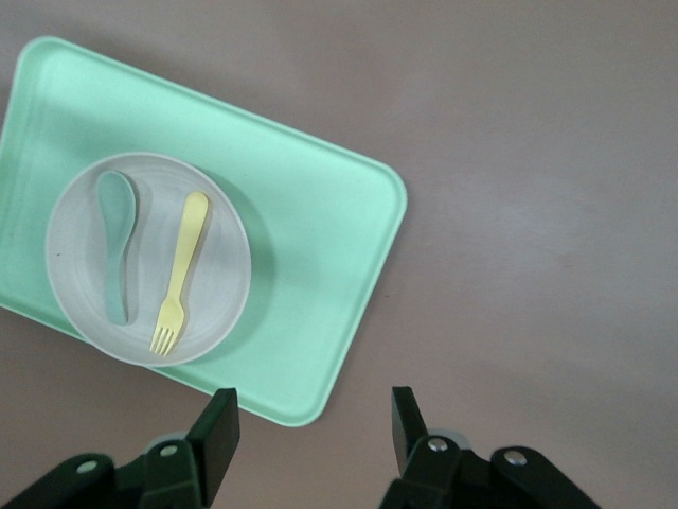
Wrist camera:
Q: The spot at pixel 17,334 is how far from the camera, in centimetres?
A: 42.9cm
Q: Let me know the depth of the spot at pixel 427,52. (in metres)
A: 0.353m
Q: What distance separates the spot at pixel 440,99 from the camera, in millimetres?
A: 357mm
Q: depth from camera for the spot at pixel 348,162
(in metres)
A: 0.370m
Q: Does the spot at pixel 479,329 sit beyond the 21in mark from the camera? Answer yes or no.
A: no
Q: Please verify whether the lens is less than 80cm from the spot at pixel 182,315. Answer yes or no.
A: yes
